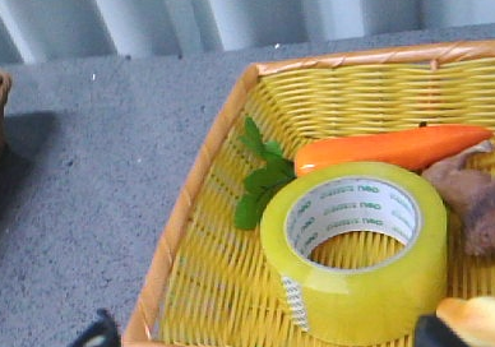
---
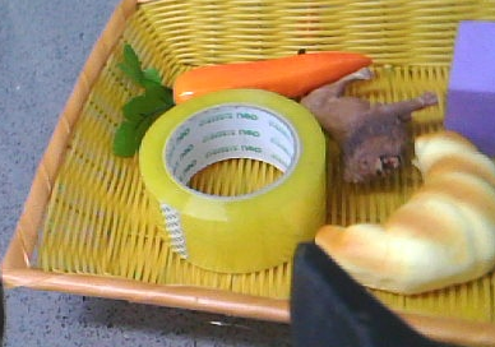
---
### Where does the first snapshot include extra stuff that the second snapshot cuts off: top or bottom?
top

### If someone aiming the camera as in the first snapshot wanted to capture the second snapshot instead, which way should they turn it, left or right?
right

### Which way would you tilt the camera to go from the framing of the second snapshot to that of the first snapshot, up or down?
up

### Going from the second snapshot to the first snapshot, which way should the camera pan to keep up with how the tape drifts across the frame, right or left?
right

